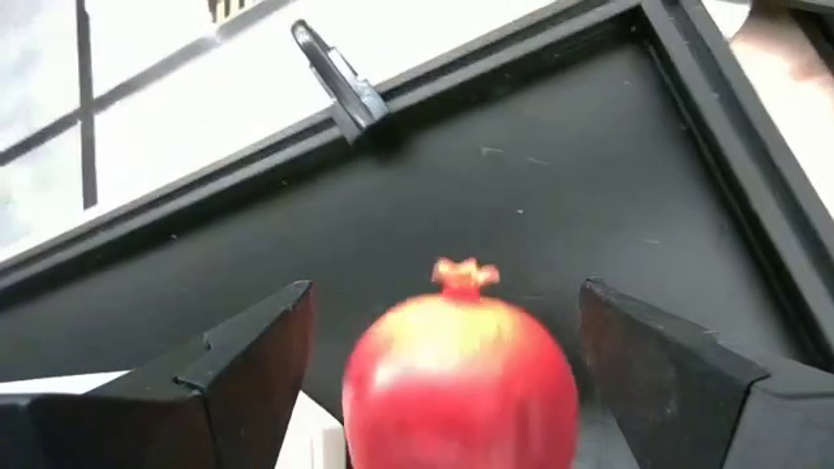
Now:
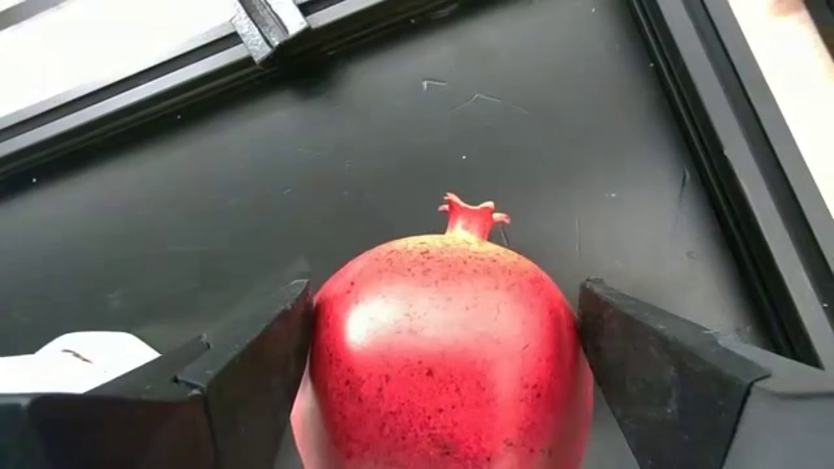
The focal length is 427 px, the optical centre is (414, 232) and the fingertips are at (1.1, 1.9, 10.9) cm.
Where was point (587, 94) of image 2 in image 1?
[625, 154]
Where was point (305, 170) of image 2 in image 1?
[382, 225]
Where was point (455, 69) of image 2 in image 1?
[507, 136]
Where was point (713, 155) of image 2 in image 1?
[746, 209]
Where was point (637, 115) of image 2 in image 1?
[671, 172]
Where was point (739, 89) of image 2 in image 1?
[761, 151]
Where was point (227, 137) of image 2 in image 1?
[321, 199]
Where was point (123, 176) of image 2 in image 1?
[240, 230]
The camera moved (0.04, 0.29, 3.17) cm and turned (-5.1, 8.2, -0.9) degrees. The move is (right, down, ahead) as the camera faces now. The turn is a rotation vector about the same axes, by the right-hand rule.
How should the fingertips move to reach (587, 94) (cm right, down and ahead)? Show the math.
In image 1: (625, 154)
Lens distortion: small
With the camera's turn undone = (625, 154) rotated by (5.1, -8.2, 0.9) degrees = (558, 122)
Disparity in x = 558 − 587 = -29 px
Pixels from centre = 558 − 414 = 144 px
Depth = (focal length × move right − pixels from centre × move ahead) / disparity = (427 × 0.04 − 144 × 3.17) / (-29) = (17.08 − 456.48) / (-29) = -439.4 / (-29) = 15.2 cm
Right of the camera = (x − centre x) × depth / focal length = (587 − 414) × 15.2 / 427 = 6.2 cm
Down from the camera = (y − centre y) × depth / focal length = (94 − 232) × 15.2 / 427 = -4.9 cm
Offset = (right, down, depth) − fingertips = (6.2, -4.9, 15.2) − (1.1, 1.9, 10.9) = (5.1, -6.8, 4.3) cm
Would closing now pinch that exact spot? no
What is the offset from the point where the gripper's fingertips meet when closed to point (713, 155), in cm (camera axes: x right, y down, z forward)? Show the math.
In image 1: (746, 209)
Lens distortion: small
With the camera's turn undone = (746, 209) rotated by (5.1, -8.2, 0.9) degrees = (660, 179)
Disparity in x = 660 − 713 = -53 px
Pixels from centre = 660 − 414 = 246 px
Depth = (focal length × move right − pixels from centre × move ahead) / disparity = (427 × 0.04 − 246 × 3.17) / (-53) = (17.08 − 779.82) / (-53) = -762.74 / (-53) = 14.4 cm
Right of the camera = (x − centre x) × depth / focal length = (713 − 414) × 14.4 / 427 = 10.1 cm
Down from the camera = (y − centre y) × depth / focal length = (155 − 232) × 14.4 / 427 = -2.6 cm
Offset = (right, down, depth) − fingertips = (10.1, -2.6, 14.4) − (1.1, 1.9, 10.9) = (9.0, -4.5, 3.5) cm
Would closing now pinch that exact spot? no
